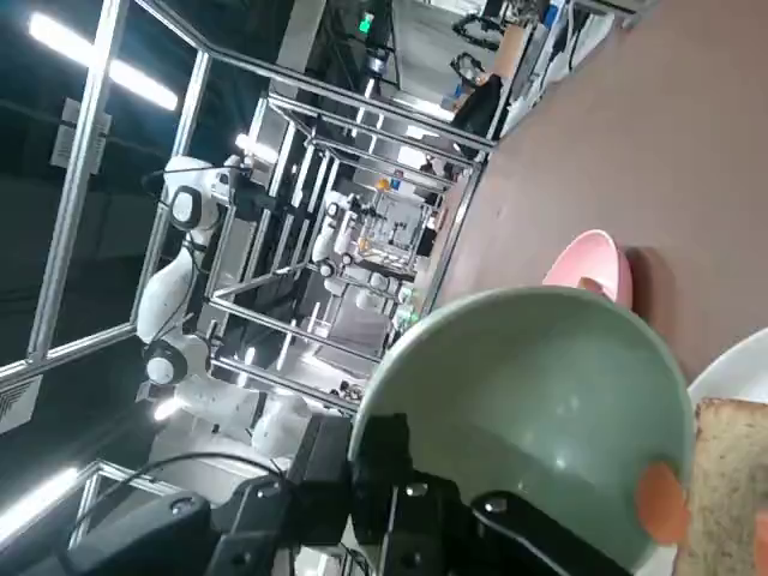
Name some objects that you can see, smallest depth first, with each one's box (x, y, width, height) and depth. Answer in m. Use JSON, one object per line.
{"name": "orange oval object", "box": [635, 462, 55, 84], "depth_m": 0.147}
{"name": "bread slice", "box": [674, 400, 94, 176], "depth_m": 0.189}
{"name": "white plate", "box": [636, 329, 132, 247], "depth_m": 0.213}
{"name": "pink bowl", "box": [544, 230, 88, 80], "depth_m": 0.434}

